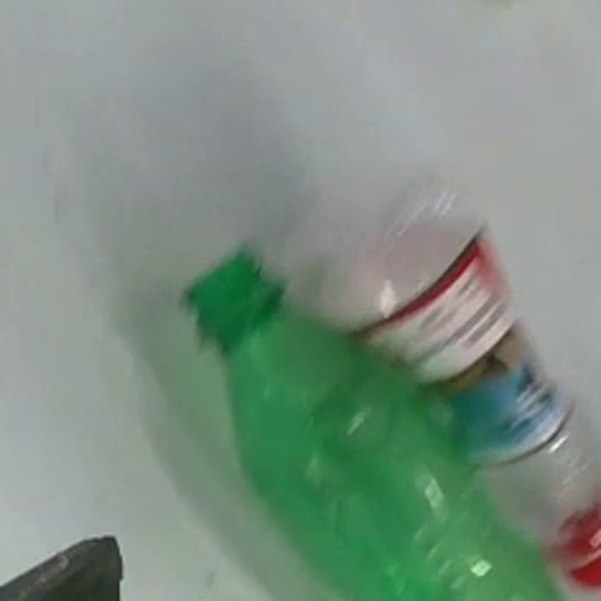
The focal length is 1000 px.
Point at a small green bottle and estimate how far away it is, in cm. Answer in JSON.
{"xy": [350, 457], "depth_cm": 29.9}
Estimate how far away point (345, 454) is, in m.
0.299
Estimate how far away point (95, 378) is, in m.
0.299
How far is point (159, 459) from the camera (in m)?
0.306
